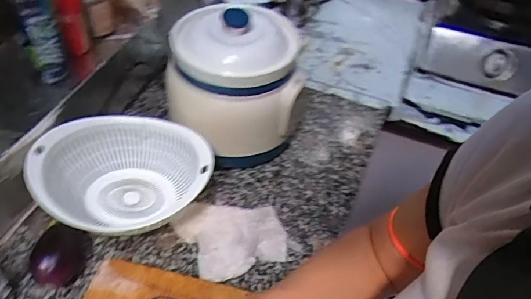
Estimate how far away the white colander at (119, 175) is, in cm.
68.4
